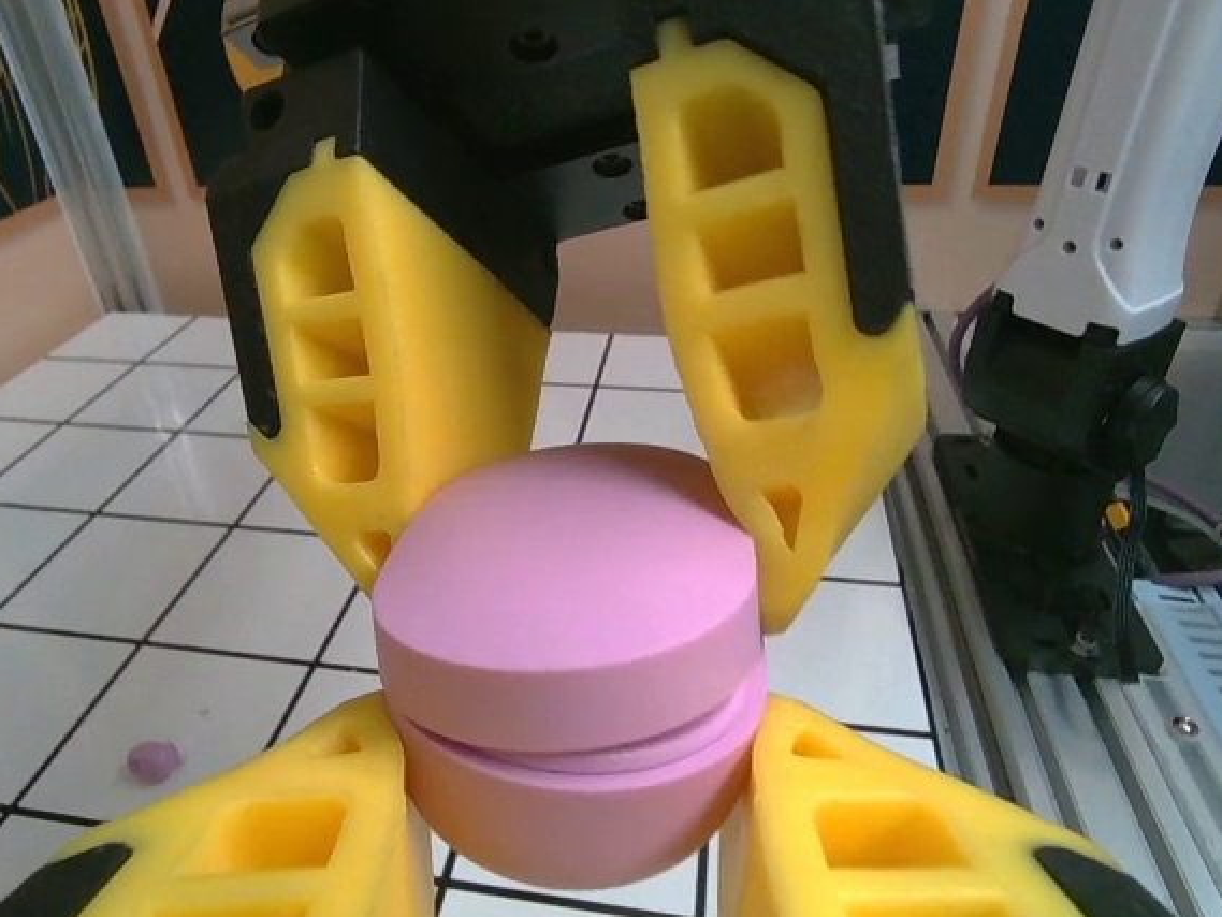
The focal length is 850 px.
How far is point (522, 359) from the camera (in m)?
0.14
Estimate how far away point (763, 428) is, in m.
0.09
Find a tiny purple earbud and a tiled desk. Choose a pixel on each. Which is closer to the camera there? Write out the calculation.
Tiny purple earbud: pixel (151, 757), depth ≈ 37.5 cm
Tiled desk: pixel (71, 574), depth ≈ 50.1 cm
Compare the depths: 37.5 < 50.1
Closer: tiny purple earbud
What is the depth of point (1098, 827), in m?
0.34
